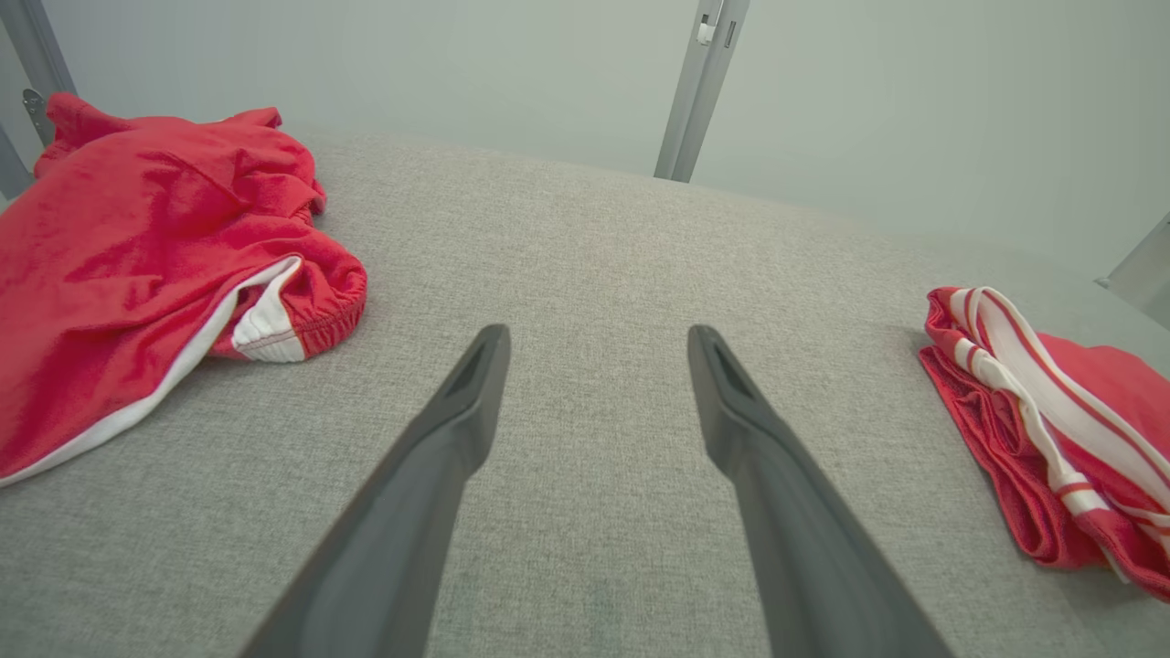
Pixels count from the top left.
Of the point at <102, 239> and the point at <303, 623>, the point at <303, 623> is higher.
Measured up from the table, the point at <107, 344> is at 1 inch.
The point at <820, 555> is 5 inches above the table.
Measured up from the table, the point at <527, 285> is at 0 inches.
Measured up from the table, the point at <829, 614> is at 5 inches.
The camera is 7 inches above the table.
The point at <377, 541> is 4 inches above the table.
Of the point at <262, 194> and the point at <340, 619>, the point at <340, 619> is higher.
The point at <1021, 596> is 0 inches above the table.
